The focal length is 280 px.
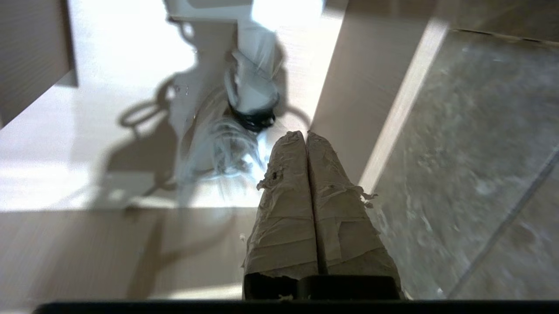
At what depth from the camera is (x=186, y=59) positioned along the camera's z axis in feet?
0.968

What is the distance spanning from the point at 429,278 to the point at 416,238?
45mm

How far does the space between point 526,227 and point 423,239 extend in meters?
0.109

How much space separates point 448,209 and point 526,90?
131 millimetres

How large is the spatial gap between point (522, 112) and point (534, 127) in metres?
0.017

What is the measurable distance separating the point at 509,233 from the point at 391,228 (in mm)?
144

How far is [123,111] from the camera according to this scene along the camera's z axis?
0.312 metres

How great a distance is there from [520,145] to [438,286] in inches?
6.71

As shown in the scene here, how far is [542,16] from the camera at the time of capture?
227mm

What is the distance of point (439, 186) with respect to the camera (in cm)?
31.0

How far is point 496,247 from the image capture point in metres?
0.256

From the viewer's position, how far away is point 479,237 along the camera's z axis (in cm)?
26.9

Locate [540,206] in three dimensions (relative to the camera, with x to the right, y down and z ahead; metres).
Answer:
(0.211, 0.039, 0.225)

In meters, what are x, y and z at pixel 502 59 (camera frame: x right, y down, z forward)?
(0.204, -0.089, 0.253)

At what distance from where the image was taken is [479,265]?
0.270 metres

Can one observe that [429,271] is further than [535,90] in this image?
Yes

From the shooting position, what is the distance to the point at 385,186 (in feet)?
1.273

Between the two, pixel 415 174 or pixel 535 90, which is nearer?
pixel 535 90

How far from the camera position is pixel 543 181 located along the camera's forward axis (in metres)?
0.224

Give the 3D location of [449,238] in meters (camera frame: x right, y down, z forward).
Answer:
(0.182, 0.085, 0.298)
